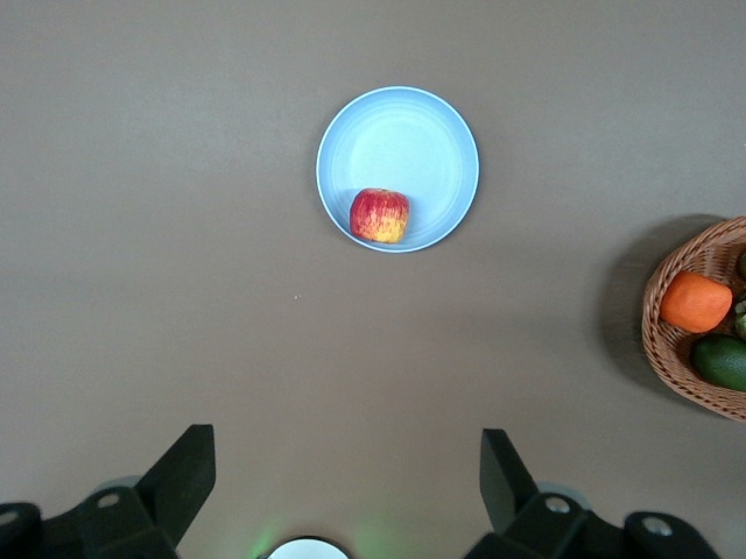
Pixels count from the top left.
The vector from the apple @ (379, 212) to the orange squarish fruit @ (697, 302) has a length of 0.387 metres.
From where the picture was taken, the orange squarish fruit @ (697, 302) is about 0.525 metres away.
The wicker basket @ (711, 253) sits 0.577 metres from the camera.
